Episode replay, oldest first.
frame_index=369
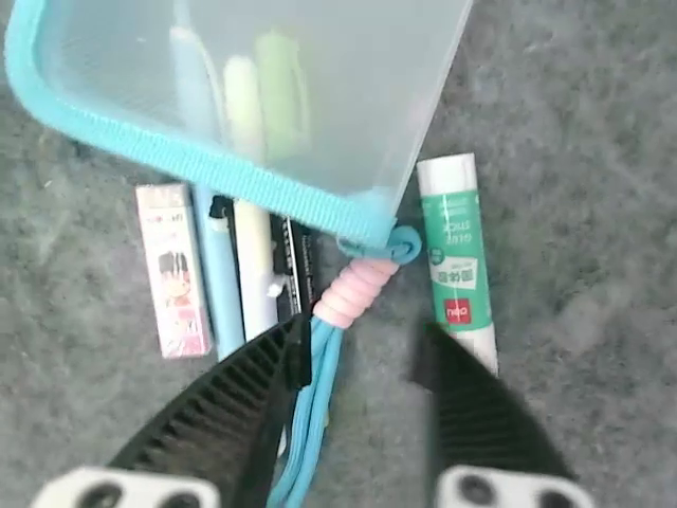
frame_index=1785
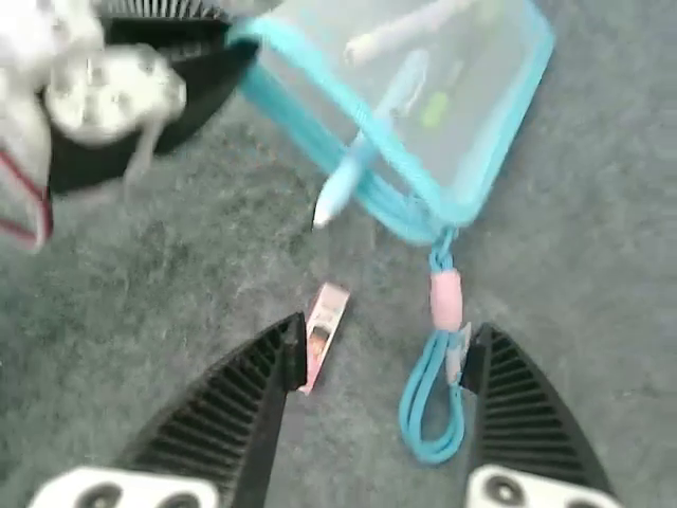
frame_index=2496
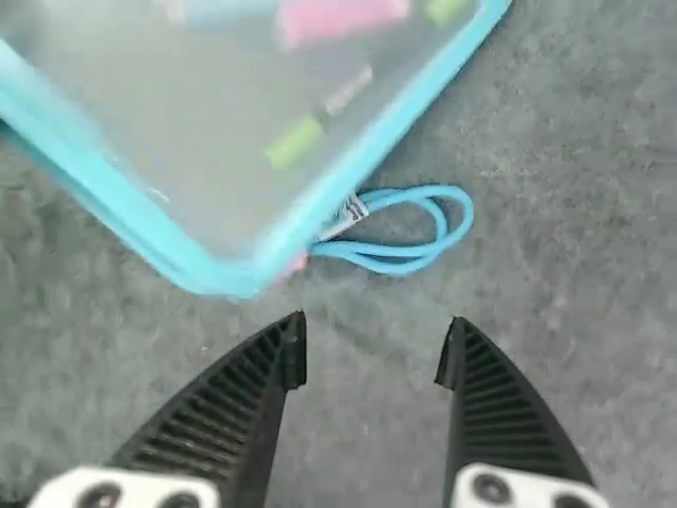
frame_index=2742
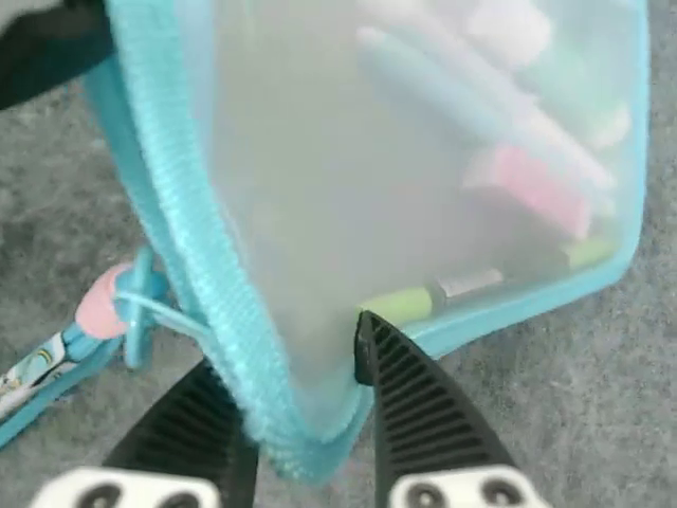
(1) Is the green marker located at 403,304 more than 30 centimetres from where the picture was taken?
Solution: no
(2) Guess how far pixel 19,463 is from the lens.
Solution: 16.9 centimetres
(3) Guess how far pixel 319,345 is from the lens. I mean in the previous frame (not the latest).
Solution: 26.5 centimetres
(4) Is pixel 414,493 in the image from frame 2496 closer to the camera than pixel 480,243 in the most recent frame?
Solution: no
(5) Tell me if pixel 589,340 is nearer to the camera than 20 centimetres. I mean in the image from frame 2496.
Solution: no
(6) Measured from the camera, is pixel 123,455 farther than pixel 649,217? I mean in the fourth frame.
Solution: no
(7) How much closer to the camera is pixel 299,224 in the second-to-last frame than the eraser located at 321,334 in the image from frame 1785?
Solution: 8.0 centimetres
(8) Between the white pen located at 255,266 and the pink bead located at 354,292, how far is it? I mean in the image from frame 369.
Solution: 3.8 centimetres
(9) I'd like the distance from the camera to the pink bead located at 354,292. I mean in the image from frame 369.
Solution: 17.0 centimetres
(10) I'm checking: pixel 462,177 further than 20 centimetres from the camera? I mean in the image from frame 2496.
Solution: yes
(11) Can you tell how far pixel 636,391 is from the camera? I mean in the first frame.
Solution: 18.8 centimetres
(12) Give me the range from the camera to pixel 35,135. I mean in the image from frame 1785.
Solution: 11.8 centimetres
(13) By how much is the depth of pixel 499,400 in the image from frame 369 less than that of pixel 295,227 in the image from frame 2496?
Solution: 8.4 centimetres
